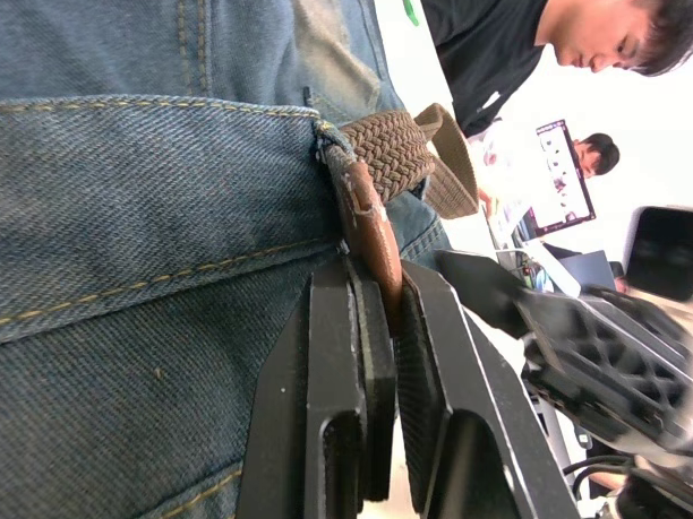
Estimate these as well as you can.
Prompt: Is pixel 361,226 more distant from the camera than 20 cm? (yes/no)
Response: No.

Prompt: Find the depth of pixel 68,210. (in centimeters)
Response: 7.7

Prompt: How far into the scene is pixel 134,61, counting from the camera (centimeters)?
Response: 10.6

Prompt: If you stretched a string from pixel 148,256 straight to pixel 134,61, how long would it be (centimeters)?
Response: 5.4

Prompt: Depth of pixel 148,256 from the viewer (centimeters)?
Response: 8.5

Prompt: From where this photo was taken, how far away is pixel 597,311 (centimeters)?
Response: 16.7

